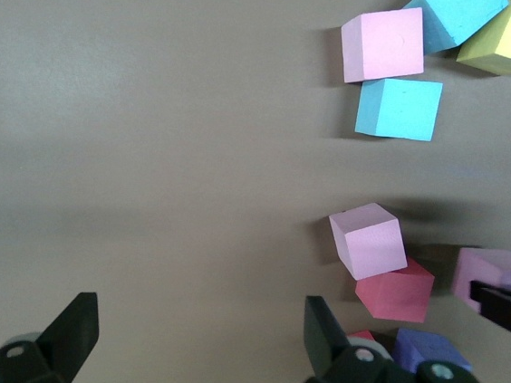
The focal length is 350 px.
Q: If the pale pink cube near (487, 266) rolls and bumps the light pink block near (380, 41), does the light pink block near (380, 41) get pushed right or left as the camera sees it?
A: left
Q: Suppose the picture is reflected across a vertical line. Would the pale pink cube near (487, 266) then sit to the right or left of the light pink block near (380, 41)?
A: left
